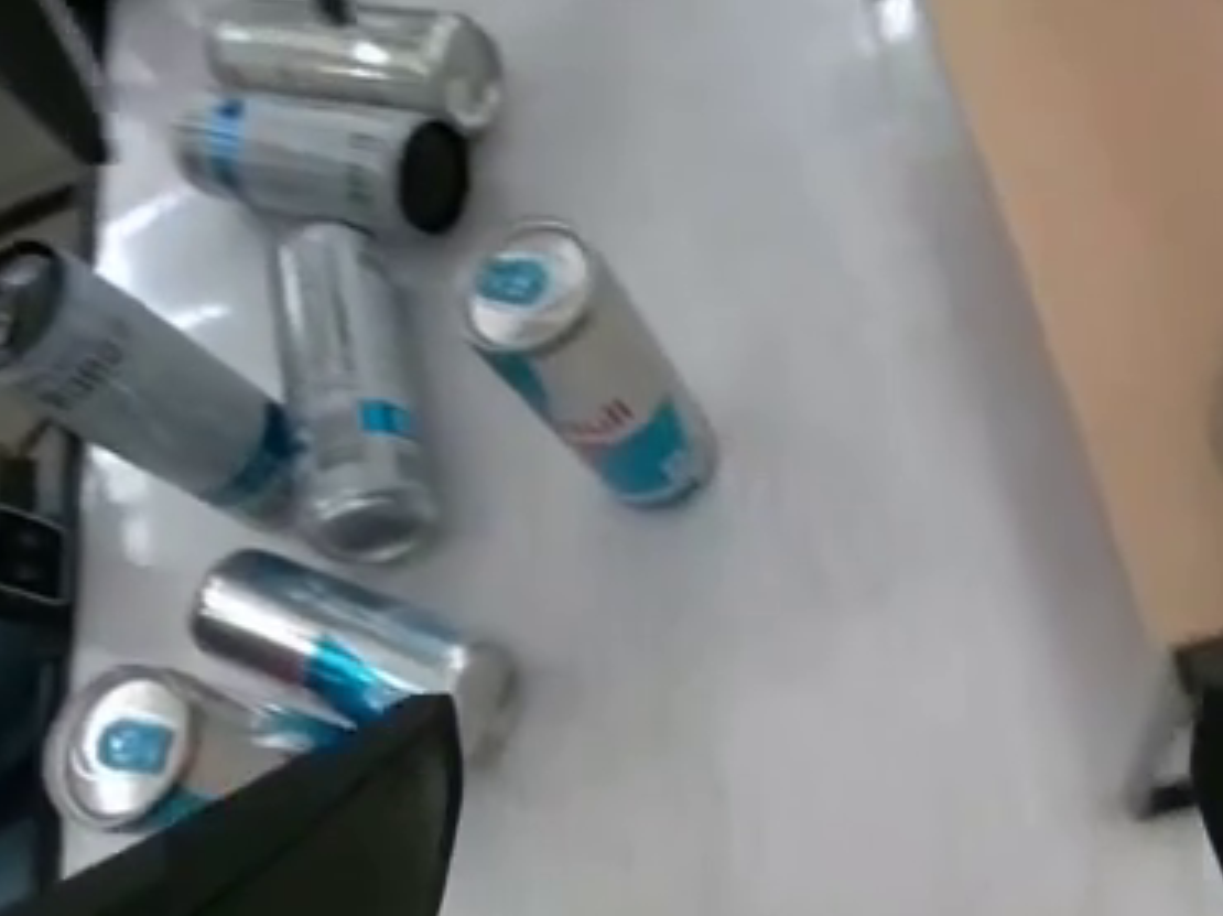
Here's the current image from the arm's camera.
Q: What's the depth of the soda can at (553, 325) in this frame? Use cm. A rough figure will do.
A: 34 cm
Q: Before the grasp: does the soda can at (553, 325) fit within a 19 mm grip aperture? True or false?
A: false
